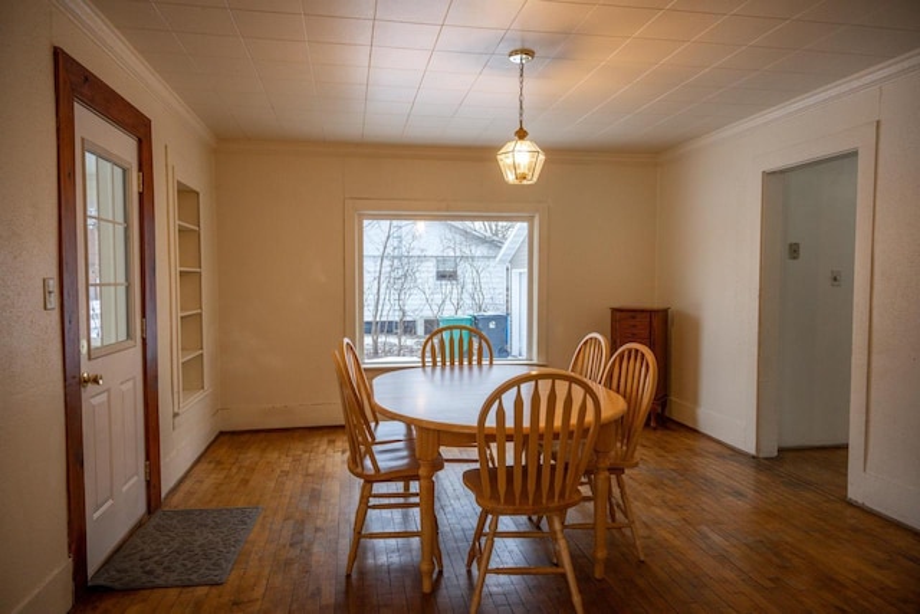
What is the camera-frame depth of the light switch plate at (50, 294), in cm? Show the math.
Edges: (49, 277), (50, 311)
Actual size parallel to the image plane ≈ 12.1 cm
Size in the image = √((50 − 49)² + (311 − 277)²) = 34 px
Focal length ≈ 590 px
Distance from the camera = focal length × actual size ÷ size in the image = 590 × 12.1 ÷ 34 = 210.0 cm
